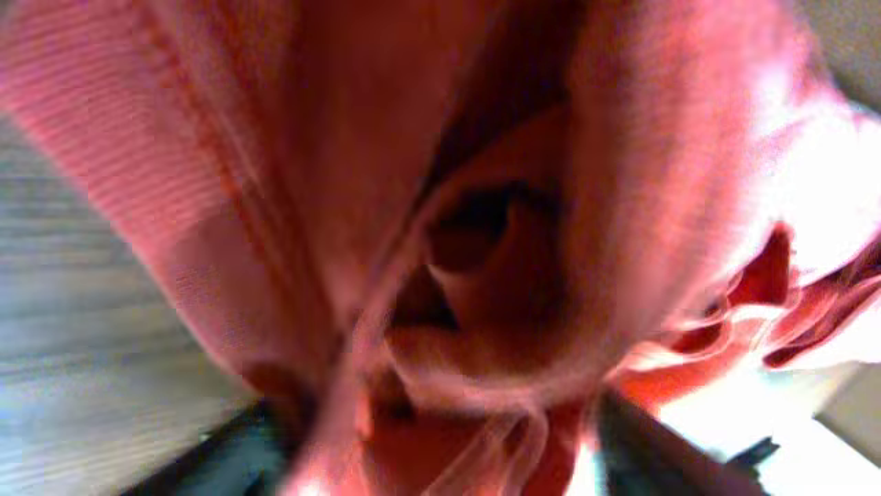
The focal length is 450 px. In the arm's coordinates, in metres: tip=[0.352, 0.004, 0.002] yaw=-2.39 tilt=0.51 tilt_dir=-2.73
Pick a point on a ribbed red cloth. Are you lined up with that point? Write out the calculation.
Ribbed red cloth: at (240, 121)
Where the gripper would land: (419, 377)
Error right in the picture ≈ -0.023 m
Error up in the picture ≈ 0.063 m
Picture right, in the arm's axes = (cos(yaw), sin(yaw)) = (cos(-2.39), sin(-2.39)) = (-0.731, -0.683)
Picture up, in the arm's axes = (-sin(yaw), cos(yaw)) = (0.683, -0.731)
Move = error right × picture right + error up × picture up = -0.023 × (-0.731, -0.683) + 0.063 × (0.683, -0.731) = (0.060, -0.030) m
Target = tip + move = (0.352, 0.004) + (0.060, -0.030) = (0.412, -0.026) m
Distance to move = √(0.060² + (-0.030)²) = 0.067 m
Lined up (within 0.02 m)? 0.067 ≥ 0.02, so no
